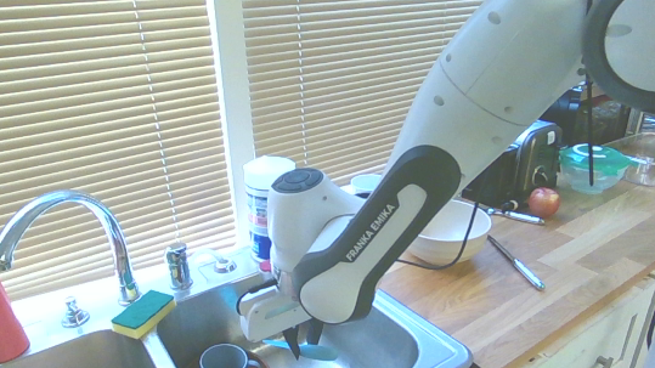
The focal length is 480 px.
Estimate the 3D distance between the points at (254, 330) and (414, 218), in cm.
34.3
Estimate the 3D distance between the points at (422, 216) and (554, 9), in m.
0.203
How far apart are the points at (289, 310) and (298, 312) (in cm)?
1.8
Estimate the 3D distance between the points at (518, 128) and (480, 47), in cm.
8.4
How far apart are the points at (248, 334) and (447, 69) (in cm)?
45.8
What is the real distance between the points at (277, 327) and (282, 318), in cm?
1.6
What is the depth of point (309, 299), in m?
0.544
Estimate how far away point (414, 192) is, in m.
0.455
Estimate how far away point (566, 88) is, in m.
0.411
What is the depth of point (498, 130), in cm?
43.5
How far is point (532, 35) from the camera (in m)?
0.384
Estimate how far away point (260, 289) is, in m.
0.687
